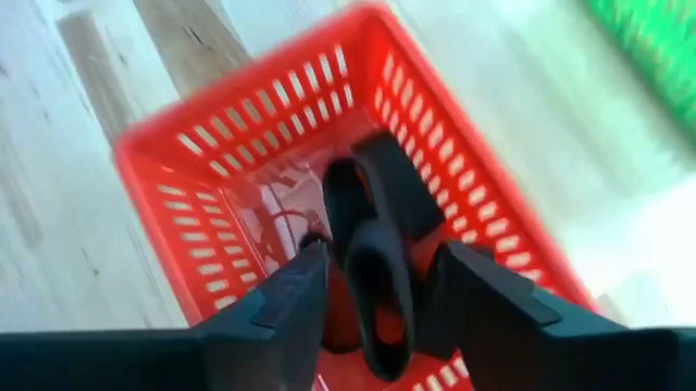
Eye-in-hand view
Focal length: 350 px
the red basket at column 223, row 161 side relative to gripper (left/right): Left.
the green basket at column 650, row 25 side relative to gripper (left/right): Right.
